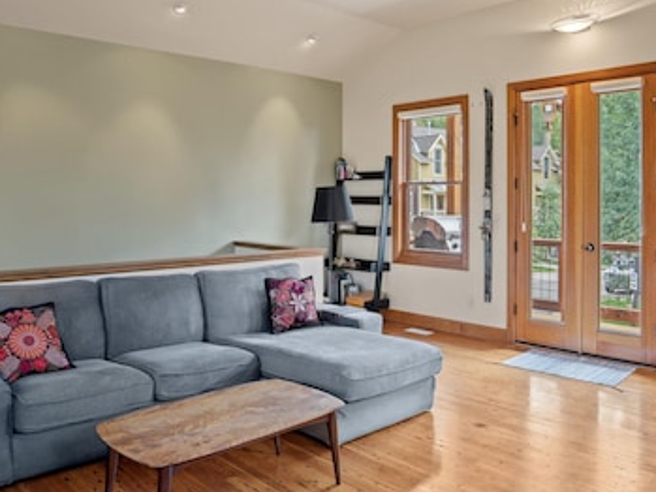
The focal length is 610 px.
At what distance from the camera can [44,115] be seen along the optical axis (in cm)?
505

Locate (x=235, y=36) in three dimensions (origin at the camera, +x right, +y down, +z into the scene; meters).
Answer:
(-0.90, -2.06, 5.88)

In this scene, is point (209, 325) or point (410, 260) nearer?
point (209, 325)

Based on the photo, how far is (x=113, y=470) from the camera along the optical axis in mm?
2713

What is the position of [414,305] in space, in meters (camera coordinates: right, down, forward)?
(0.94, 0.63, 6.76)

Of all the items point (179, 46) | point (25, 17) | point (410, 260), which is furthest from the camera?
point (410, 260)

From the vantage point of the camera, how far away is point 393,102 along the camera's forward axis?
22.3 ft

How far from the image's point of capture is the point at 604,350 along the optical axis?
5.34 meters

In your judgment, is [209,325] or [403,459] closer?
[403,459]

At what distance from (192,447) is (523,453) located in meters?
1.90

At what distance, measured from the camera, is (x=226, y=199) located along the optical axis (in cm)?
640

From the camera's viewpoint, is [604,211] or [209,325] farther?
[604,211]

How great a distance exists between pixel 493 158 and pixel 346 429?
337 cm

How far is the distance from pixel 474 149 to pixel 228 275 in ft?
9.72

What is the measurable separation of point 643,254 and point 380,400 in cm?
275

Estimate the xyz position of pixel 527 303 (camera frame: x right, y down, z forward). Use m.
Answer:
(1.87, 0.52, 5.81)

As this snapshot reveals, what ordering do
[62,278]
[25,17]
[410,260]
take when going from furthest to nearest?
[410,260]
[25,17]
[62,278]

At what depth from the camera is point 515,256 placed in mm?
5820

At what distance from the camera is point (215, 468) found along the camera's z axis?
3.31 metres

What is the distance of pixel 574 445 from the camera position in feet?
11.7

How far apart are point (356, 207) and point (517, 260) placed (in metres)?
2.18

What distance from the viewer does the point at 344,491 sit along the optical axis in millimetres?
3030

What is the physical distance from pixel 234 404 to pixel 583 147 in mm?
3911
